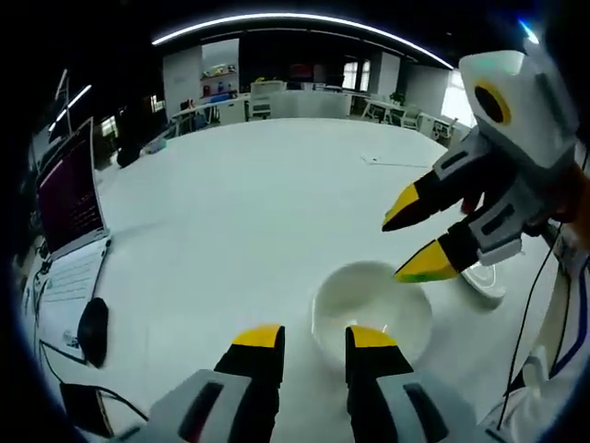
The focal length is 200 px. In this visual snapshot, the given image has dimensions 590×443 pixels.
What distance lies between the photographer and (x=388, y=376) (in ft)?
0.185

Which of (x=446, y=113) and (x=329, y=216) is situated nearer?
(x=329, y=216)

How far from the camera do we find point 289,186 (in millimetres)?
363

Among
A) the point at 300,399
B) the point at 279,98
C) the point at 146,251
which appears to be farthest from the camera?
the point at 279,98

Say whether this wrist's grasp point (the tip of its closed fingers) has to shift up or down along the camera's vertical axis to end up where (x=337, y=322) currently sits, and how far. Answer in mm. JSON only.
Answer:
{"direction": "down", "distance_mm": 26}

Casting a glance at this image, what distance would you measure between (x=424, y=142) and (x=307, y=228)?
3.033ft

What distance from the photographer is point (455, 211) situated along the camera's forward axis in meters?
0.354

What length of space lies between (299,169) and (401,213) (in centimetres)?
31.9

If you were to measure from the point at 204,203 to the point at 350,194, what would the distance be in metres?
0.277

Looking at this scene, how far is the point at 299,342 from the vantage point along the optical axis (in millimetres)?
172

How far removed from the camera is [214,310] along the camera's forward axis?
0.612 feet

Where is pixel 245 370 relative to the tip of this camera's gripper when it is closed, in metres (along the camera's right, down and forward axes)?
(-0.023, 0.001, -0.063)

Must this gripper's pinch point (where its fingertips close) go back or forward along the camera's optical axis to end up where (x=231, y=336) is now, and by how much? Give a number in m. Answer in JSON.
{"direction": "forward", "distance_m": 0.045}

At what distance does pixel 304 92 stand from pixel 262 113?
6.506 ft

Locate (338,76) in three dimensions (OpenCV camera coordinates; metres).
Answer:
(0.793, -4.496, 3.909)

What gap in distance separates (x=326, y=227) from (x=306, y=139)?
42.8cm

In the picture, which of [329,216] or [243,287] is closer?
[243,287]

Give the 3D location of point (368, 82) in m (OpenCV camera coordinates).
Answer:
(1.853, -4.987, 4.482)

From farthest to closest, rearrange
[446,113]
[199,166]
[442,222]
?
[446,113] → [199,166] → [442,222]

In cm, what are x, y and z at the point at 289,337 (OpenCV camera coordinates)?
(-2.0, 9.7, 17.5)

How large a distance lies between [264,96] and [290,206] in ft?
9.064

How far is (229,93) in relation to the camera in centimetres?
258.2

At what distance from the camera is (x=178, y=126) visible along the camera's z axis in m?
2.302

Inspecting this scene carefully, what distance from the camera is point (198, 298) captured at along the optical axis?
19.4 centimetres

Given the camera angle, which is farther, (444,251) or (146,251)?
(146,251)

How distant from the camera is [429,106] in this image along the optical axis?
3.940m

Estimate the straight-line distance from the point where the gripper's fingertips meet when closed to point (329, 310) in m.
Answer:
0.042
